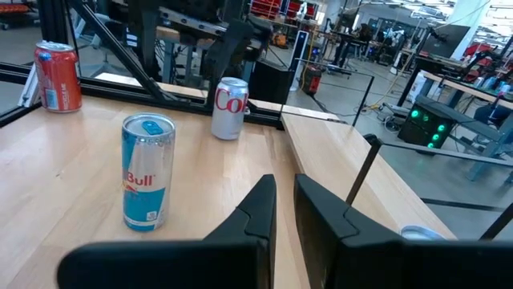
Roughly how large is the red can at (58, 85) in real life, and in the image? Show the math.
Physical size ≈ 12.8 cm
Opposite edges: (54, 42), (61, 112)
Size in pixels = √((61 − 54)² + (112 − 42)²) = 70 px
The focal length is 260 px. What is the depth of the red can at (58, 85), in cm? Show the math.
Depth = focal length × physical size / size in pixels = 260 × 12.8 / 70 = 47.5 cm
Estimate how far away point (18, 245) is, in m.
0.268
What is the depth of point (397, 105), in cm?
382.7
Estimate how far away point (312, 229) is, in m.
0.080
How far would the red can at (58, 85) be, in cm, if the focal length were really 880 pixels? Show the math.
Depth = focal length × physical size / size in pixels = 880 × 12.8 / 70 = 160.9 cm
